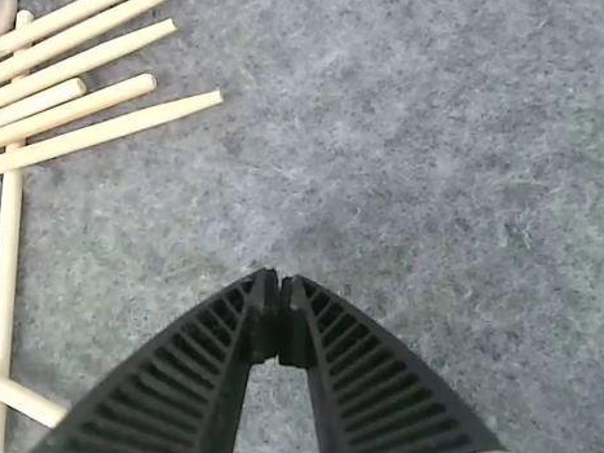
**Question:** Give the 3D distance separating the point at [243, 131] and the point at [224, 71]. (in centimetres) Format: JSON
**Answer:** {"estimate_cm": 2.2}

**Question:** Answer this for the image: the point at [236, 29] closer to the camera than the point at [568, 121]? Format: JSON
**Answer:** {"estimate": false}

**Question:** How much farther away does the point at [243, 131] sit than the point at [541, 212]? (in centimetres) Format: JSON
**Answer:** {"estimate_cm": 2.4}

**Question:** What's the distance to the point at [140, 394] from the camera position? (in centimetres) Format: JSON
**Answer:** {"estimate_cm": 9.2}

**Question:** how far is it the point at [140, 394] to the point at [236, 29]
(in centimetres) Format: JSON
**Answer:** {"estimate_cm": 13.1}

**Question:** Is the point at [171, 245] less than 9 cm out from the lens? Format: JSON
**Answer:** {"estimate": false}

